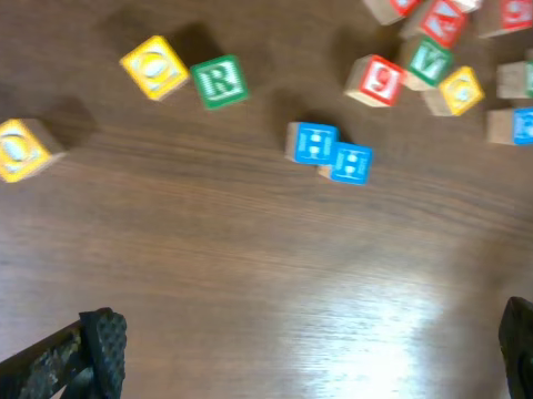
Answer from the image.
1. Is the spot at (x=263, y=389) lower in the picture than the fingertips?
yes
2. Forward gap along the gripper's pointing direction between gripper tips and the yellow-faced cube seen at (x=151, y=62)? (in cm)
18.0 cm
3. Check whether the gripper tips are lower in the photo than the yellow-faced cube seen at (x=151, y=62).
yes
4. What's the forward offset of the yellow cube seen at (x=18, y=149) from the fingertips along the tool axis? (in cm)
14.7 cm
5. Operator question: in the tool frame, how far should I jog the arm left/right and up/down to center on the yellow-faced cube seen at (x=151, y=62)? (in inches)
left by 3.9 in; up by 2.0 in
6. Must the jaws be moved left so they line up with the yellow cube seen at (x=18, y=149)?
yes
